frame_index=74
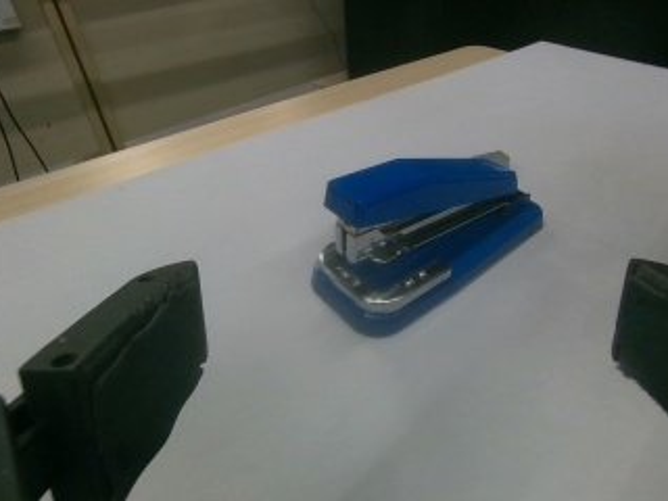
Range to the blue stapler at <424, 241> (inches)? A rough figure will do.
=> 8
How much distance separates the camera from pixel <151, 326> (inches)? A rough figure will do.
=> 3
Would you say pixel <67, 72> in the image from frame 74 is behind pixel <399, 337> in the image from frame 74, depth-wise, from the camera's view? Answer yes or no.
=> Yes.
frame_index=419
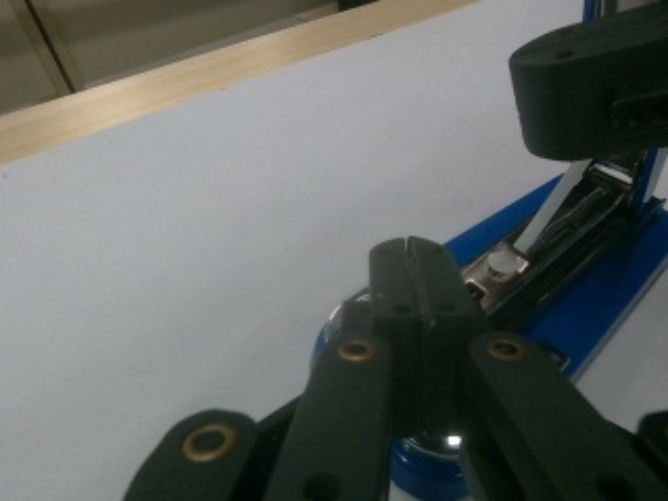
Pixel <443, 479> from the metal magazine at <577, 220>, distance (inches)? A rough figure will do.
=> 3
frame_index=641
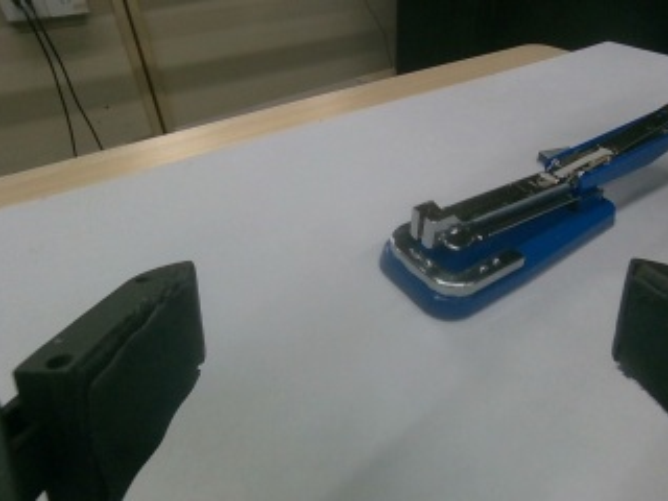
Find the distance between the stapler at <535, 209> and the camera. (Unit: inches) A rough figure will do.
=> 9
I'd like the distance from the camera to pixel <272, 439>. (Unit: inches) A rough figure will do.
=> 6
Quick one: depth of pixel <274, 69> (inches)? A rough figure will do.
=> 59
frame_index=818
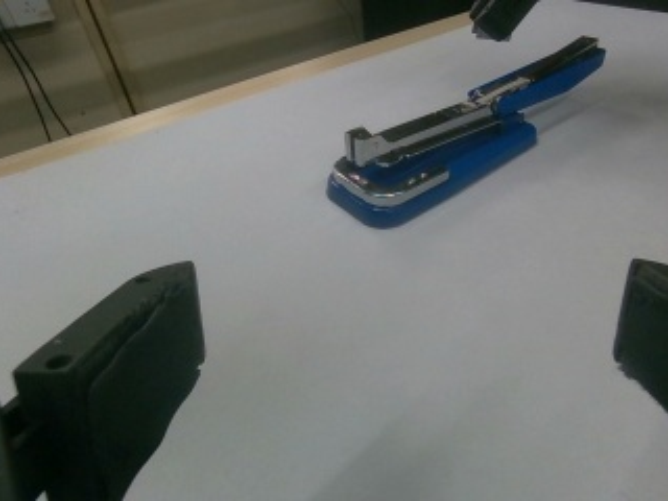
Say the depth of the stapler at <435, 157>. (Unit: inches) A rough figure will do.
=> 10
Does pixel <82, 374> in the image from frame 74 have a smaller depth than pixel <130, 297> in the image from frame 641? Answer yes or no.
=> Yes.
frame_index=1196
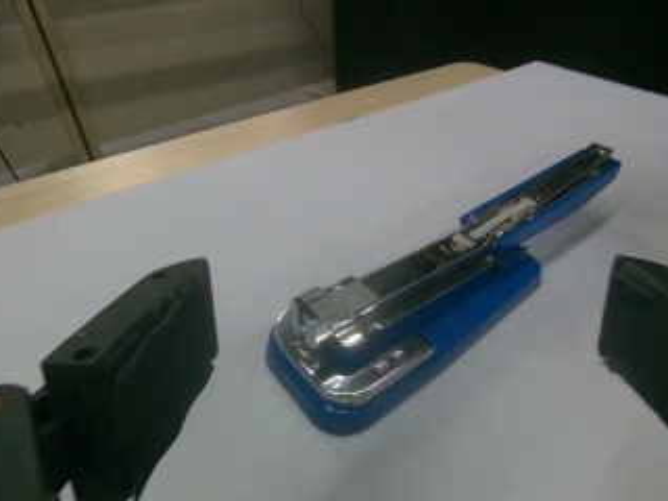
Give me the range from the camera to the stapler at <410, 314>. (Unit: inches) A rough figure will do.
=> 7
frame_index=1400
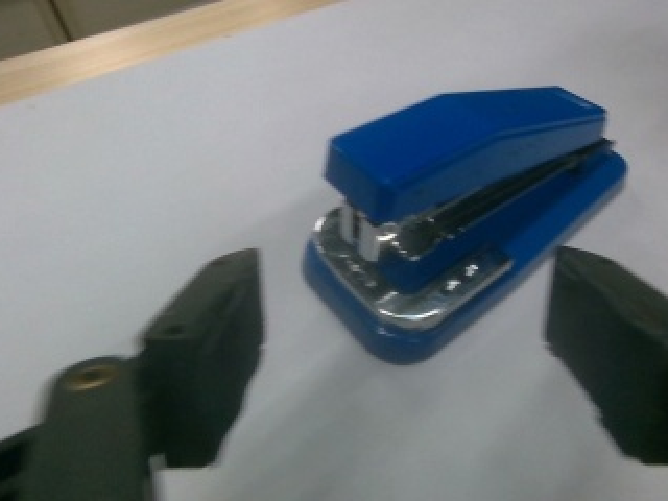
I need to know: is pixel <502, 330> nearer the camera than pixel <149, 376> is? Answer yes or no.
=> No.
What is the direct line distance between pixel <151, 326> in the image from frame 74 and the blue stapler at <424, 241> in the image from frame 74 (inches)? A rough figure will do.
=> 6
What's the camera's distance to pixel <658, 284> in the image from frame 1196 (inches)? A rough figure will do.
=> 3
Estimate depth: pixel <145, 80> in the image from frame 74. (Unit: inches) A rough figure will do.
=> 53
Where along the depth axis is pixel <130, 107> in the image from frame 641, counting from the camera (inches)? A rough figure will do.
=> 52
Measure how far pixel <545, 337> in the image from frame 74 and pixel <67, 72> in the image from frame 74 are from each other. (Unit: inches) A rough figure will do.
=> 54
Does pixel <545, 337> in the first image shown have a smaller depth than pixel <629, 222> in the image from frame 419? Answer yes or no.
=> No.
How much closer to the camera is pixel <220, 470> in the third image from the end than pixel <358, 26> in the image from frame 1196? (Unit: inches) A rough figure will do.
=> 45
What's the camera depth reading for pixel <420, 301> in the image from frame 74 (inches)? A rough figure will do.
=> 8
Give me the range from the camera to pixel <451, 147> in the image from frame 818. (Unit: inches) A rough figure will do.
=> 10
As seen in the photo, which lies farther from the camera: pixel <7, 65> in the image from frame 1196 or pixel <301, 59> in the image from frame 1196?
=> pixel <301, 59> in the image from frame 1196
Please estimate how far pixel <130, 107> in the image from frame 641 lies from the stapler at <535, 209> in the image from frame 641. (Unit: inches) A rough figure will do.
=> 53
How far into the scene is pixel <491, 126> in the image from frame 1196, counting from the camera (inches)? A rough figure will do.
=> 14
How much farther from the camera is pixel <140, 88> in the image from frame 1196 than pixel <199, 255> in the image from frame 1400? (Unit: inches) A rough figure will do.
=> 46
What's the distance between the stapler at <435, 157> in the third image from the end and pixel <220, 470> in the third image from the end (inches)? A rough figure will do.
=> 7
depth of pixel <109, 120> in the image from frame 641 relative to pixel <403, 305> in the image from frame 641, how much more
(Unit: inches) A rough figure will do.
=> 43
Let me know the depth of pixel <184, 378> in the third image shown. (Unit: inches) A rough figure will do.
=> 3
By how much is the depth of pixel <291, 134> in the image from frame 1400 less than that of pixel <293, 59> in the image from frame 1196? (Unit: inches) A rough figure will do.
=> 54
